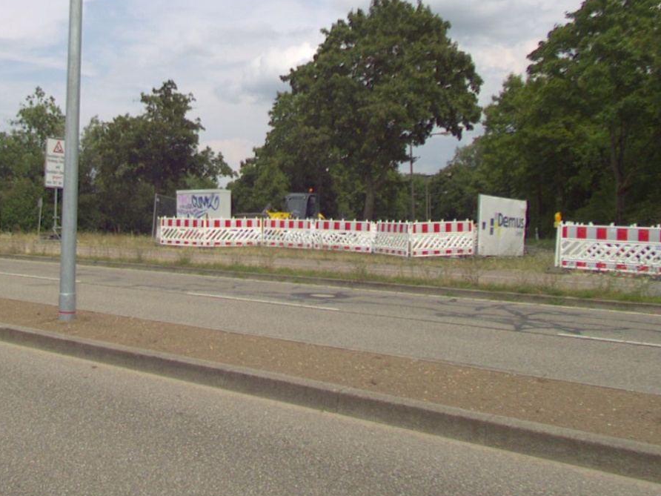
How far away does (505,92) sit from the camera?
67753 mm

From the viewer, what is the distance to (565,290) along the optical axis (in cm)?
1379

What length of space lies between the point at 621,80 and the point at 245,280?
28604mm

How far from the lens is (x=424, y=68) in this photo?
1560 inches

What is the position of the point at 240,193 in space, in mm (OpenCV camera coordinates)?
(-9105, -5336, 74392)

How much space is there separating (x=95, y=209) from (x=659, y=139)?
3658cm

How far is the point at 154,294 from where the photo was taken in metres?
12.7

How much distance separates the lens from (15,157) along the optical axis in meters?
56.9

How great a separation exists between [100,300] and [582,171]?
4218 cm

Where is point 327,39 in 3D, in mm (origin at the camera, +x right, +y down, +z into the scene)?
(-246, -12008, 44086)

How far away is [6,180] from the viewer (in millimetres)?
57853

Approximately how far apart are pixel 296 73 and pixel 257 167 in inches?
974

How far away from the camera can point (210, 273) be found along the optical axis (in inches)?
693

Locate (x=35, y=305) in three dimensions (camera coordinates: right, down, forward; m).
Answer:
(-4.37, 0.86, 10.50)

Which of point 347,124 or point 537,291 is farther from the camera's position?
point 347,124

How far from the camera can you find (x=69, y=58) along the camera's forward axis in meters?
7.67

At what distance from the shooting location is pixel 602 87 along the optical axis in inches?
1817

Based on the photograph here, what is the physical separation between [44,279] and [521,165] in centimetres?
5495

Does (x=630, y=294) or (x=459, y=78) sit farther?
(x=459, y=78)

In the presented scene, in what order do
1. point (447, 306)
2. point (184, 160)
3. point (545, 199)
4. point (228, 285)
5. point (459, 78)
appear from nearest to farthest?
1. point (447, 306)
2. point (228, 285)
3. point (459, 78)
4. point (184, 160)
5. point (545, 199)

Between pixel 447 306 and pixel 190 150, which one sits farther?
pixel 190 150

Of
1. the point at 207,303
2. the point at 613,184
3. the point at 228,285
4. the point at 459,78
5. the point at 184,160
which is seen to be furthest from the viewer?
the point at 613,184

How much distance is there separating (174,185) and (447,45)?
65.2 ft
